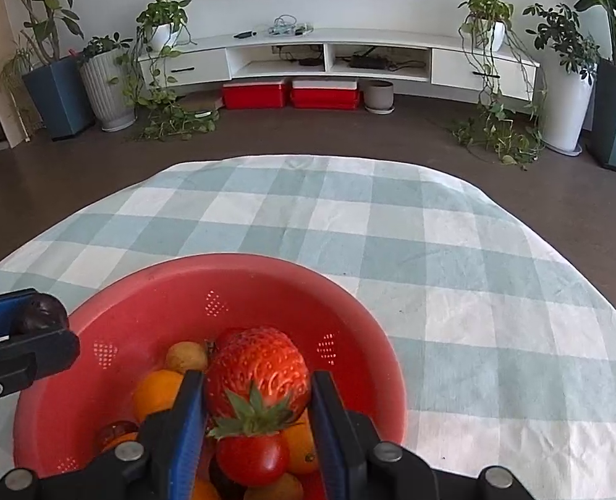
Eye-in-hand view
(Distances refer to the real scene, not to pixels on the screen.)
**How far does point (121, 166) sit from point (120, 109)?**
approximately 0.58 m

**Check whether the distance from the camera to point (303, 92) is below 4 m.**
yes

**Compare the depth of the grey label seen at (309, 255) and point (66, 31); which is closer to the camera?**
grey label not visible

